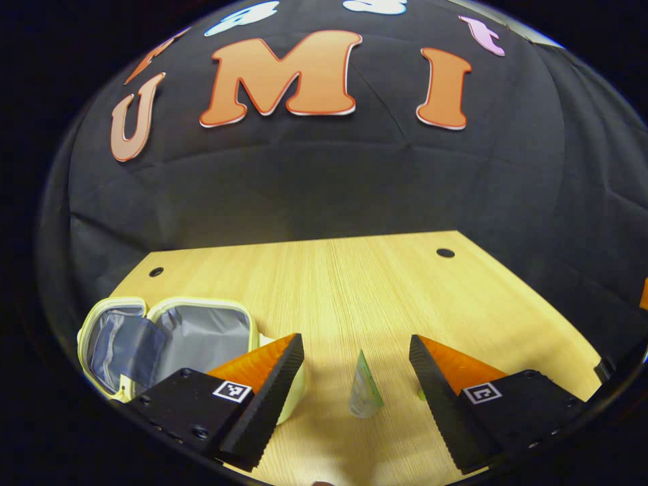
**What's the z-distance of the table near (359, 283) from the camera (centimeters)? A rough figure will do.**
about 44 centimeters

**In this picture, how far from the camera is the point at (231, 189) (centimeters)? A rough figure will do.**
about 52 centimeters

**Say how far the point at (464, 382) is from the table near (359, 283). Give it in centimeters. A rough figure will do.**
about 37 centimeters

**Which one is less deep in the scene, the point at (531, 335) or the point at (237, 368)?**
the point at (237, 368)

